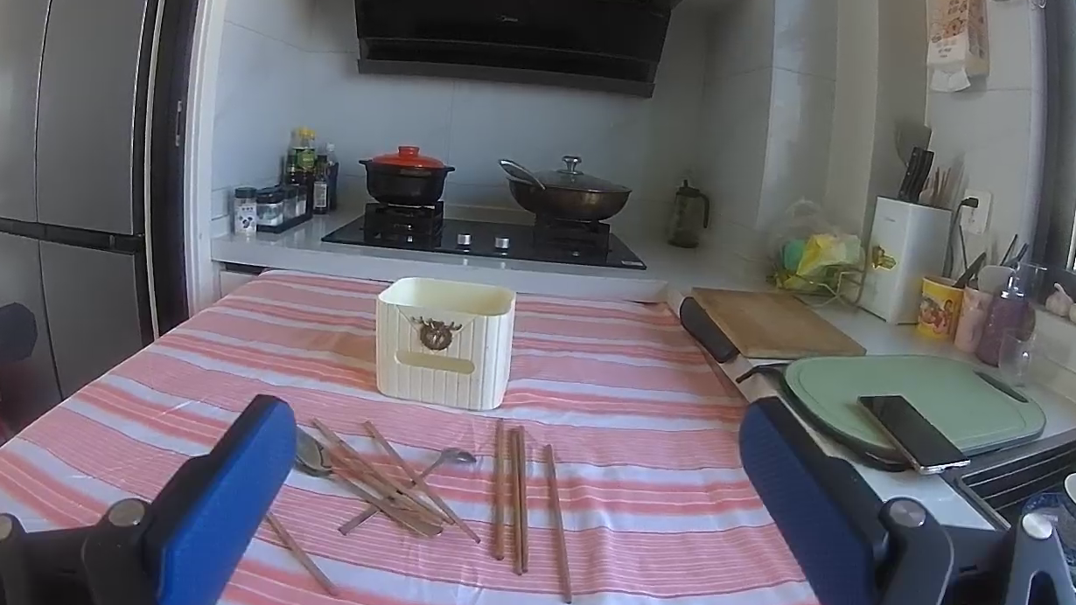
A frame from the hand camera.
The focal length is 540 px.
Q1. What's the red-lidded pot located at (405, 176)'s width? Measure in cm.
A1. Measured across, the red-lidded pot located at (405, 176) comes to 20 cm.

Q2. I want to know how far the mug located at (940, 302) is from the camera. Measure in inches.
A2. The mug located at (940, 302) sits 31 in from the camera.

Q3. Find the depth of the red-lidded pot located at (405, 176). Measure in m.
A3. The red-lidded pot located at (405, 176) lies at roughly 1.32 m from the camera.

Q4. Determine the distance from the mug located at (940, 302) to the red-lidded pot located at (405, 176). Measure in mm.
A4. The distance from the mug located at (940, 302) to the red-lidded pot located at (405, 176) is 1243 mm.

